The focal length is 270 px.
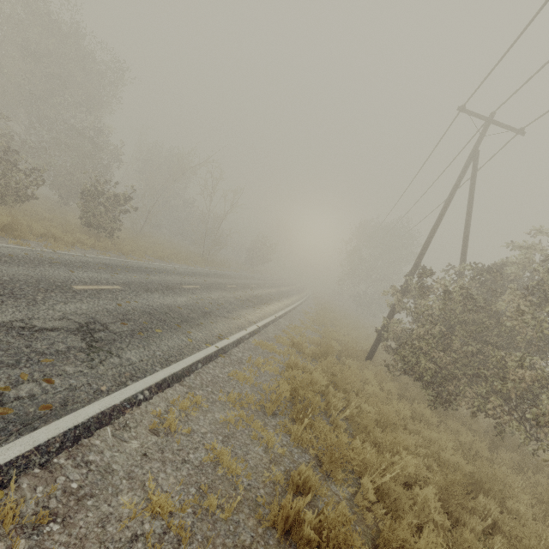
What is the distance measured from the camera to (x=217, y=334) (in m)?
7.89

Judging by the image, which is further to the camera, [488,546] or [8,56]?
[8,56]

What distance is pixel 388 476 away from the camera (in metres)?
4.45

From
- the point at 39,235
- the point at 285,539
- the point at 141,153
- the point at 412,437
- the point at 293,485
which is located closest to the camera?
the point at 285,539

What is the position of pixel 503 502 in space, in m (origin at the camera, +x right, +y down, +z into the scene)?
(4.58, 4.55, 5.48)

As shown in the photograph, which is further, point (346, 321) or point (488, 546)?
point (346, 321)

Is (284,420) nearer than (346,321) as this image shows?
Yes

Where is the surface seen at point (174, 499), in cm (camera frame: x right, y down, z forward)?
(-106, 238, 291)

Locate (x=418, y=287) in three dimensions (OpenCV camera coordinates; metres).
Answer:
(5.30, 0.49, 10.12)

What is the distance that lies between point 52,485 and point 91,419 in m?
0.91

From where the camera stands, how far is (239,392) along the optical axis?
5.58 metres

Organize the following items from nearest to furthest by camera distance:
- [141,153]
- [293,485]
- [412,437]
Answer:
[293,485], [412,437], [141,153]

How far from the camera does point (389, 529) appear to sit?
3.37 meters

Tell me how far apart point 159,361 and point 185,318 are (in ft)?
9.28

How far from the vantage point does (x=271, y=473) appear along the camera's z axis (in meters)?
3.79

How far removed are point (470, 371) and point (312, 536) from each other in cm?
815

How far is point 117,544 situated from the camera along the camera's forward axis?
2.34 metres

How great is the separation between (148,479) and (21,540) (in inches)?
42.0

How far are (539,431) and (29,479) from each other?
995 centimetres

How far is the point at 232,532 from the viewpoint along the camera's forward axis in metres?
2.81

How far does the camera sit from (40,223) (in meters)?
13.2

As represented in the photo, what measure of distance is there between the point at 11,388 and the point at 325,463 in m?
4.38

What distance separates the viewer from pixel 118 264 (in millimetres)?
11281
